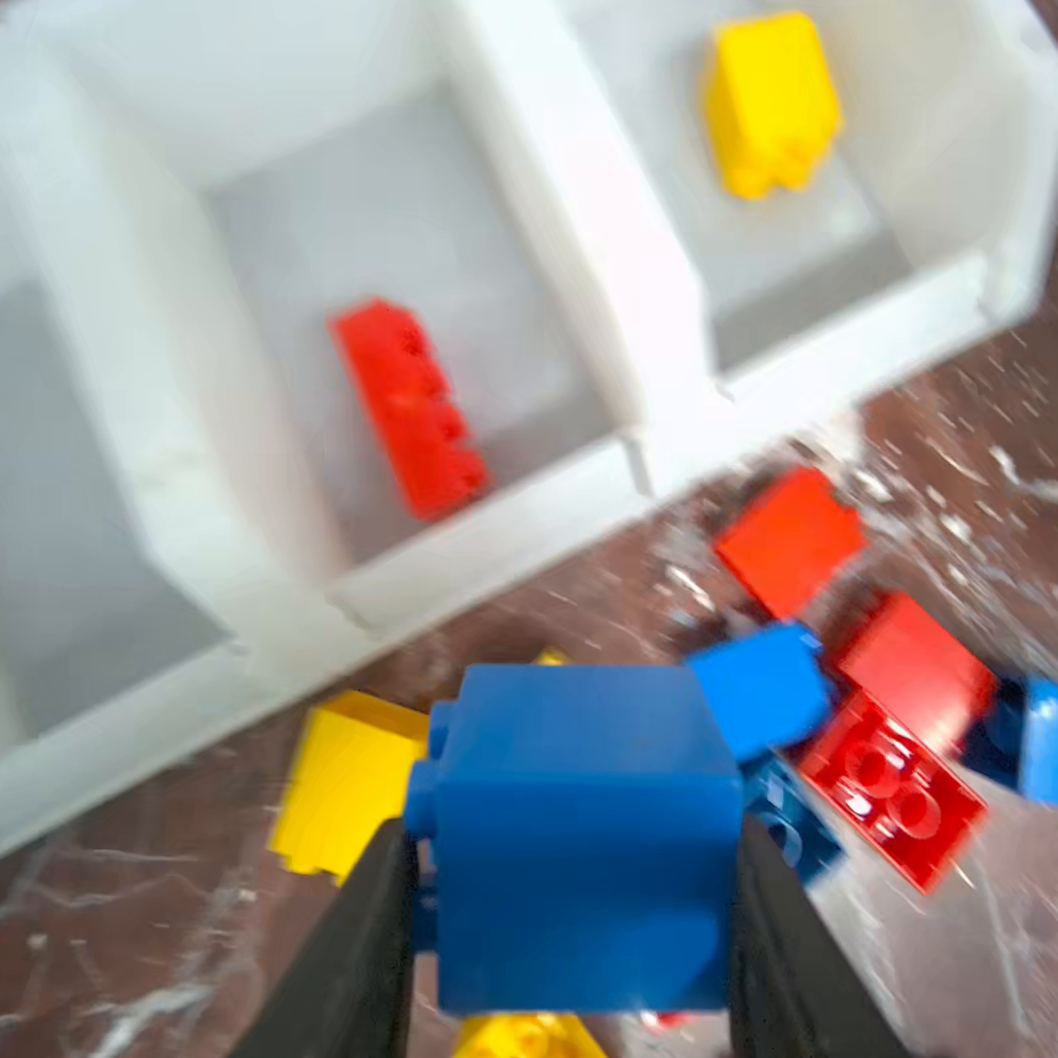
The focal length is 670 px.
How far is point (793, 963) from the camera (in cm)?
6.6
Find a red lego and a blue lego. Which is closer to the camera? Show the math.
Red lego: at (415, 409), depth ~ 20.3 cm
Blue lego: at (583, 787), depth ~ 8.2 cm
Comparison: 8.2 < 20.3
Closer: blue lego
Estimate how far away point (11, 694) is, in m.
0.223
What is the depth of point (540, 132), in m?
0.167
